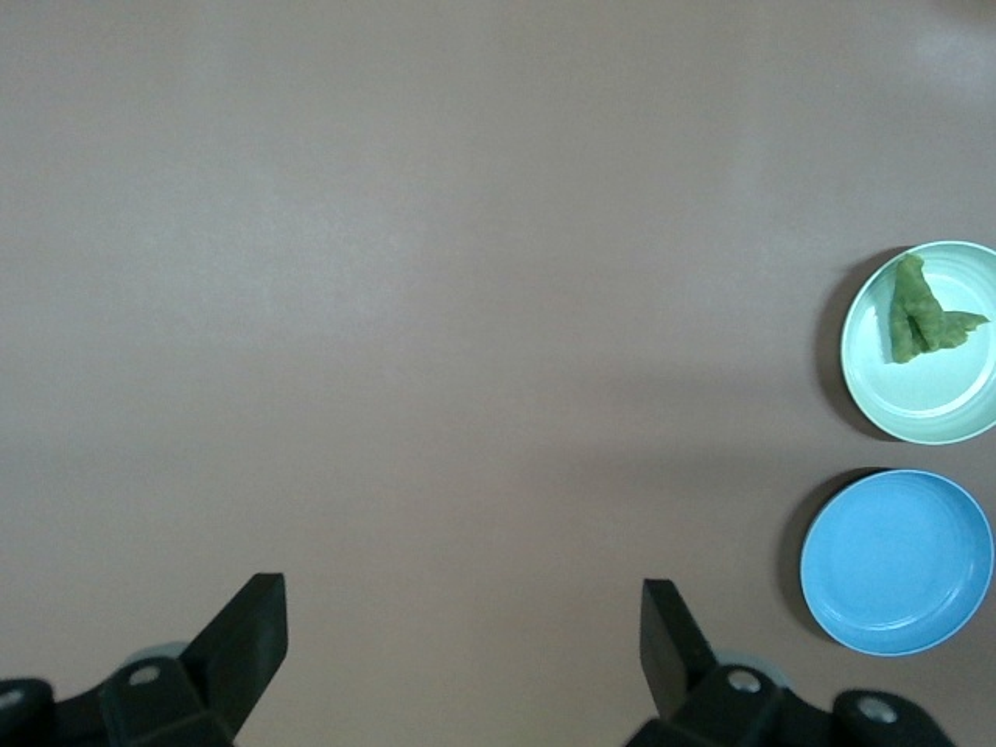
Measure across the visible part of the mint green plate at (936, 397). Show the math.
True span: about 19.2 cm
Edges: (918, 246), (918, 442)
Apparent span = 442 - 246 = 196 px
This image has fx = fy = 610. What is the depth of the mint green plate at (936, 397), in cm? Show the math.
Distance = focal length * true span / apparent span = 610 * 19.2 / 196 = 59.8 cm
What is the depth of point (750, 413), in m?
0.610
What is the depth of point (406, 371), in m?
0.598
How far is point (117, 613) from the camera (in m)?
0.618
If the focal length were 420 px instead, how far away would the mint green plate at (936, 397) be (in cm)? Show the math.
Distance = focal length * true span / apparent span = 420 * 19.2 / 196 = 41.1 cm
